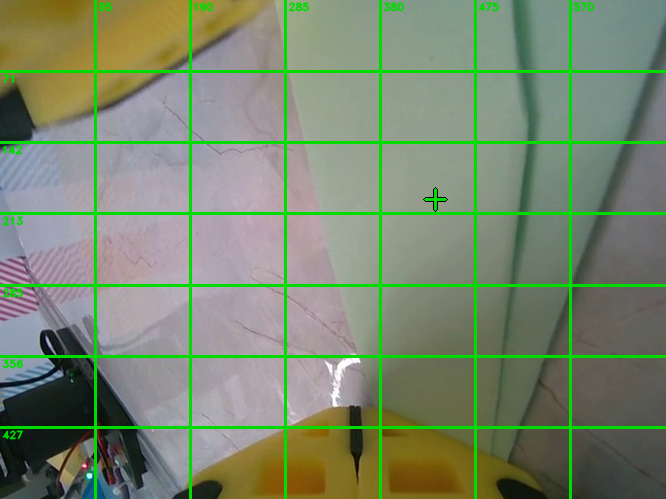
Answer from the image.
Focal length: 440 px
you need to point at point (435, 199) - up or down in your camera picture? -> To line up on point (435, 199), the camera view shows the gripper should go up.
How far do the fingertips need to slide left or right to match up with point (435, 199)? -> In the left-right direction, point (435, 199) is displaced from the claw by 1.1 cm to the right.
